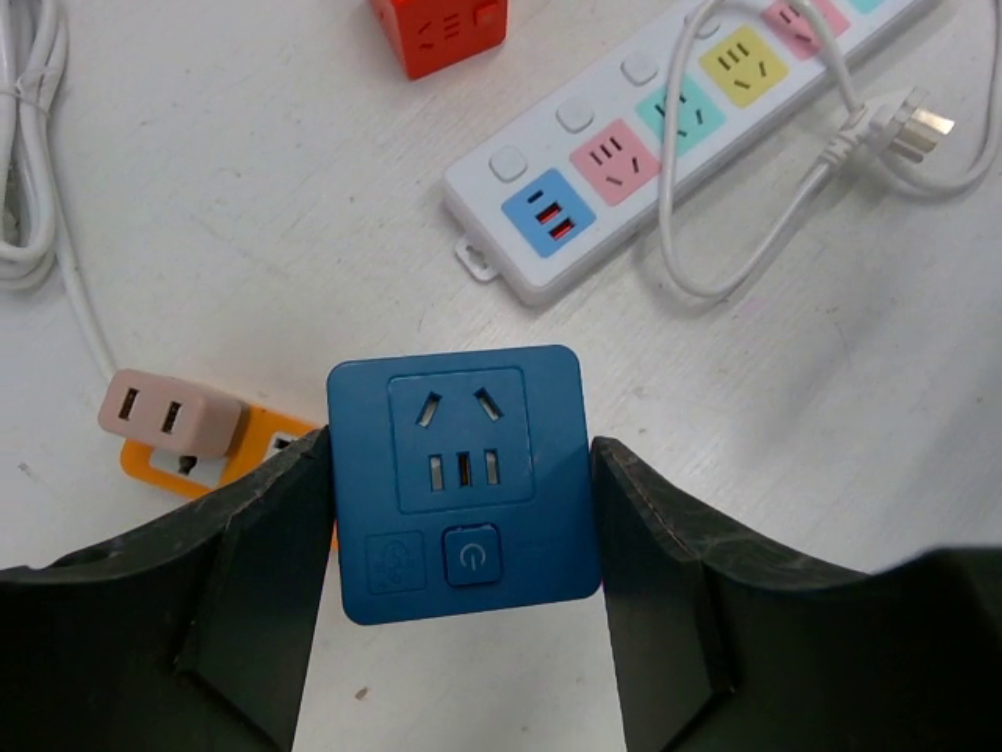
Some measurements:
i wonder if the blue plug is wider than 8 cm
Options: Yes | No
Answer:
No
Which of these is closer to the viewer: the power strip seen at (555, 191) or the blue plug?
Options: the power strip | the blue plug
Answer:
the blue plug
